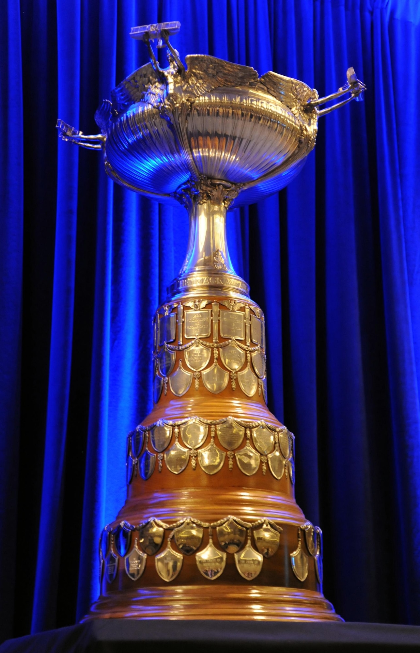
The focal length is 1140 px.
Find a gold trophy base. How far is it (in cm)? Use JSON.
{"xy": [215, 604], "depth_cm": 157.3}
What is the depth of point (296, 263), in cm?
248.4
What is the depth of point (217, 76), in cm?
183.1
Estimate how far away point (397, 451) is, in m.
2.359
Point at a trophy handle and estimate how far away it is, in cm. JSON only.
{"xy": [342, 90], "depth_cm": 196.0}
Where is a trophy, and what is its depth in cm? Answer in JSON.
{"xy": [208, 351], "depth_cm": 179.1}
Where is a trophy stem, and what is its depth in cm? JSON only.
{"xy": [207, 254], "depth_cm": 188.4}
